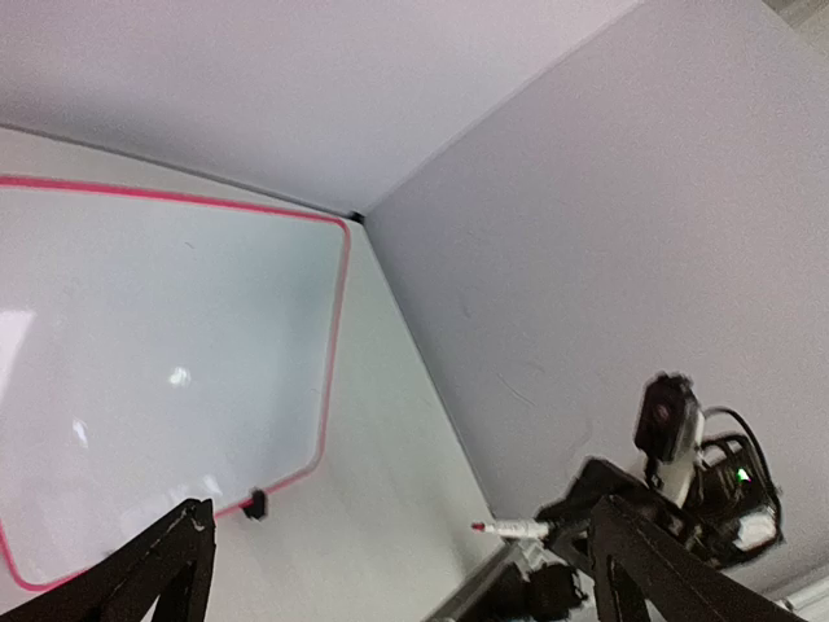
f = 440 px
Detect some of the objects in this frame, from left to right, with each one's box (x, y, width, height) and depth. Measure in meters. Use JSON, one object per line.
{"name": "whiteboard with pink frame", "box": [0, 178, 350, 413], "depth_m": 0.278}
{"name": "small black clip", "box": [242, 489, 25, 32], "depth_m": 0.390}

